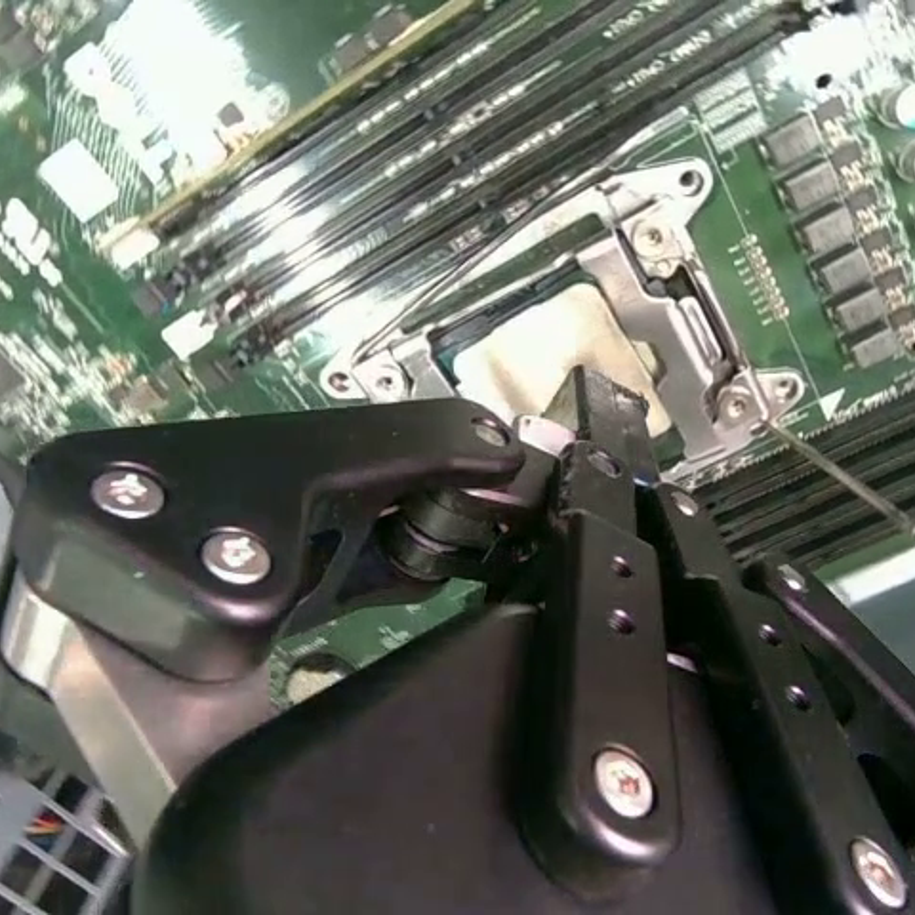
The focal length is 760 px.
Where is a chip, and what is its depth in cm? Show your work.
Position in the image: (788, 143)
Opposite edges: (768, 155), (816, 129)
Span in the image = √((816 − 768)² + (155 − 129)²) = 55 px
True span ≈ 1.1 cm
Distance from the camera = focal length × true span ÷ span in the image = 760 × 1.1 ÷ 55 = 15.2 cm
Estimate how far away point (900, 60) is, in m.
0.152
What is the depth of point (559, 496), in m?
0.117
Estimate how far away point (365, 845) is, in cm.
5.6
